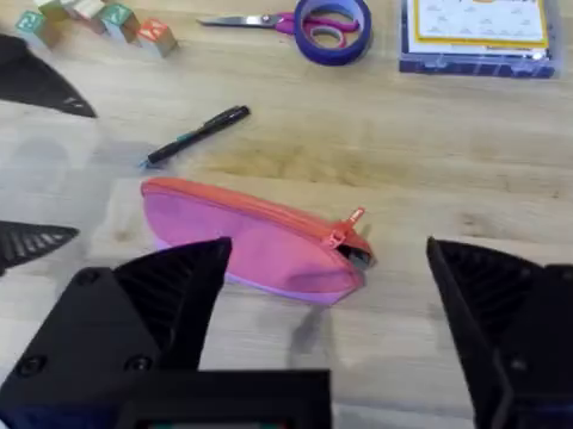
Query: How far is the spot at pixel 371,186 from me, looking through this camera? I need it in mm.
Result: It's 484 mm away.
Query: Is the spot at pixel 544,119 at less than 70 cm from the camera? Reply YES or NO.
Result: YES
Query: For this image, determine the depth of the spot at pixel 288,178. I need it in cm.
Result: About 49.6 cm from the camera.
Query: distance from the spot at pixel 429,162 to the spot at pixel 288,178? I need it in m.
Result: I get 0.162 m.
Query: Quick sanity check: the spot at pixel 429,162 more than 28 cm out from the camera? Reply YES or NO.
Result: YES
